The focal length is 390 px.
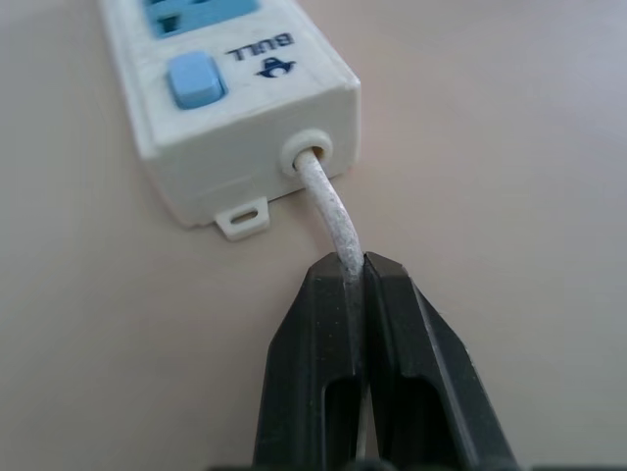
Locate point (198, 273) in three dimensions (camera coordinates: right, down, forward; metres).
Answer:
(-0.034, 0.011, 0.113)

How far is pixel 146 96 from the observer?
4.11 inches

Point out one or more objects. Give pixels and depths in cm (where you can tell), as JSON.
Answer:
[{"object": "blue switch", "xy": [193, 79], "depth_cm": 9.9}, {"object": "cord", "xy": [332, 210]}]

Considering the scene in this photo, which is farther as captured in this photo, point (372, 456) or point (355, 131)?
point (355, 131)

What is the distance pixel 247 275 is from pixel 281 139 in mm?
39

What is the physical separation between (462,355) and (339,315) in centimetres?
2.2

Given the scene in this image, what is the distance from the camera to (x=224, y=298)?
107 mm

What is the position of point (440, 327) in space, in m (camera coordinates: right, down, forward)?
(0.022, 0.016, 0.069)

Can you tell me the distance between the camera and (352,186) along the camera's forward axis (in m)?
0.12

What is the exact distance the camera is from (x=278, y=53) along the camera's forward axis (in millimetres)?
107

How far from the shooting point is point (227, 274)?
112 mm

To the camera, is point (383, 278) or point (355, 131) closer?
point (383, 278)

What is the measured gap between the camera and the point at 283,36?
0.364 feet

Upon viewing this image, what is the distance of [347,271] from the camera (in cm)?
9.2

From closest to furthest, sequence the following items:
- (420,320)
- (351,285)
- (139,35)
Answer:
1. (420,320)
2. (351,285)
3. (139,35)

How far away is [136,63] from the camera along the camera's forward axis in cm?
11.3

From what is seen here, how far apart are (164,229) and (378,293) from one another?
78 millimetres
